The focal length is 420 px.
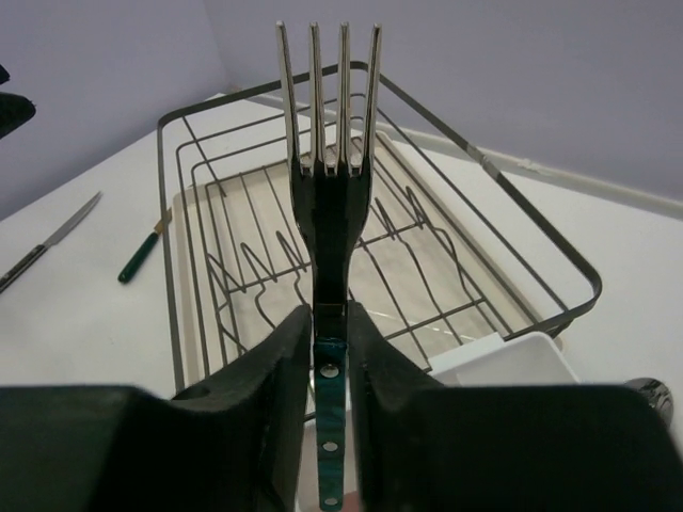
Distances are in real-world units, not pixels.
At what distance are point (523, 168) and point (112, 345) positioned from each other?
21.27 inches

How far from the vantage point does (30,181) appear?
2.163ft

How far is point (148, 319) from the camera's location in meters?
0.452

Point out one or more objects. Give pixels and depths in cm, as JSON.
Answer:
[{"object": "white container", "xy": [511, 358], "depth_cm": 22.2}, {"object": "teal-handled fork", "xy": [331, 213], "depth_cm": 12.5}]

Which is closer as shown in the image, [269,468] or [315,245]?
[269,468]

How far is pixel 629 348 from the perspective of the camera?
356 millimetres

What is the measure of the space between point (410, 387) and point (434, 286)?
0.334 m

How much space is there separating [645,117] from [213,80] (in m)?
0.739

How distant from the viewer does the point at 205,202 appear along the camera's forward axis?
54.3 centimetres

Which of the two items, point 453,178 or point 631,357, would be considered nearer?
point 631,357

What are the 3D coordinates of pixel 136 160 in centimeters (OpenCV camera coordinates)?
(-34.5, -16.4, 69.4)

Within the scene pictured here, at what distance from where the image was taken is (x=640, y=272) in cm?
40.8

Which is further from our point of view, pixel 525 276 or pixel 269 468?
pixel 525 276

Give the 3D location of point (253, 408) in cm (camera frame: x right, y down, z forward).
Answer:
(-1.4, 2.3, 6.4)

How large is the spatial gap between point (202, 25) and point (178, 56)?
0.076m

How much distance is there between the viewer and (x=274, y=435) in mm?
73

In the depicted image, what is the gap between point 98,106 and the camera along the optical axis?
0.696 meters

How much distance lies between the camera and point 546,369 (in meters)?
0.218
